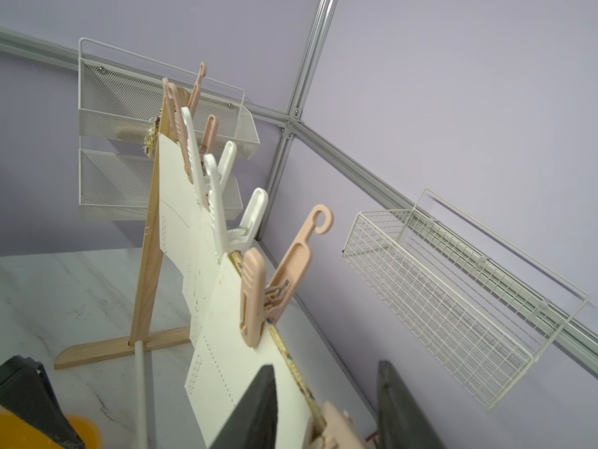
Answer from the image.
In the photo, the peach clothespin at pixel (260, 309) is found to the left of the gripper.
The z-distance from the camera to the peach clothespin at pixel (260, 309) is 5 in.
